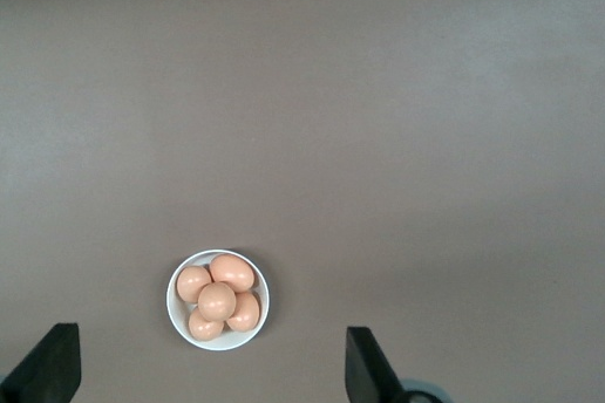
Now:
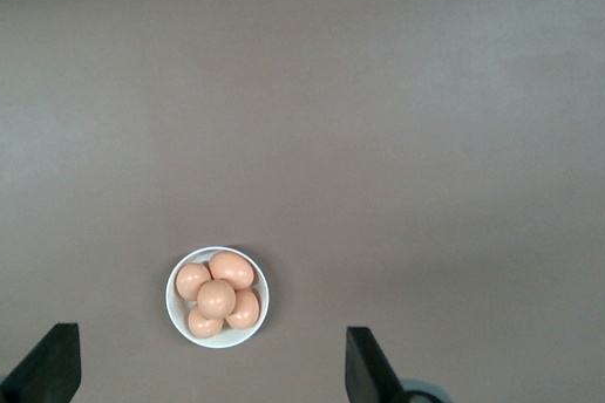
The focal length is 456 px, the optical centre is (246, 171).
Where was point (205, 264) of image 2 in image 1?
[206, 266]
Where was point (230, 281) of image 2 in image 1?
[230, 284]
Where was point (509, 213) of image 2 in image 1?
[508, 216]
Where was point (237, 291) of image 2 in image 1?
[237, 293]
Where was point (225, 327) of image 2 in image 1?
[226, 329]
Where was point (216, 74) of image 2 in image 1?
[216, 78]
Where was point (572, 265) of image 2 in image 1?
[571, 267]
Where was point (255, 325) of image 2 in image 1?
[255, 327]
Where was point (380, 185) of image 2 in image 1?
[380, 188]
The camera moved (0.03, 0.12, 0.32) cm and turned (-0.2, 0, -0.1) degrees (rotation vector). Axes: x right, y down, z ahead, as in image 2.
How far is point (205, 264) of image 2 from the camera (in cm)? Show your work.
Match in image 1: (206, 266)
Lens distortion: small
With the camera's turn undone = (206, 266) rotated by (0.2, 0, 0.1) degrees = (206, 264)
Disparity in x = 206 - 205 = 1 px, too small to triangulate
Depth by eye ≈ 55.9 cm
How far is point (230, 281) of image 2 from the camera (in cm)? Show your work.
Match in image 1: (230, 284)
Lens distortion: small
With the camera's turn undone = (230, 284) rotated by (0.2, 0, 0.1) degrees = (230, 282)
Disparity in y = 282 - 281 = 1 px, too small to triangulate
Depth by eye ≈ 52.6 cm
